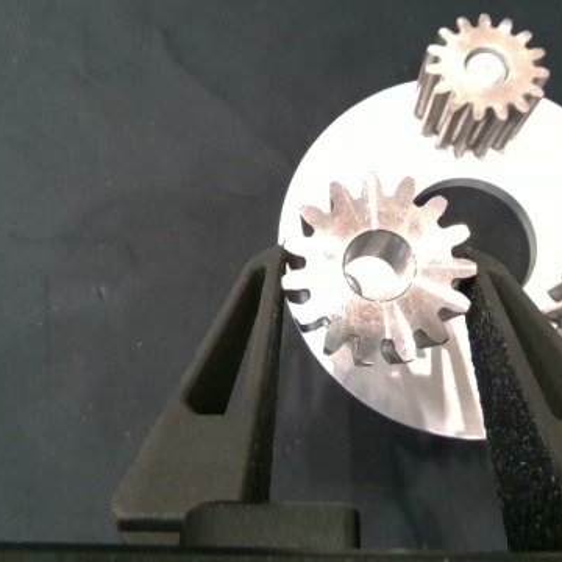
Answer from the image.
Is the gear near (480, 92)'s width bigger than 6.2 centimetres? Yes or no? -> No.
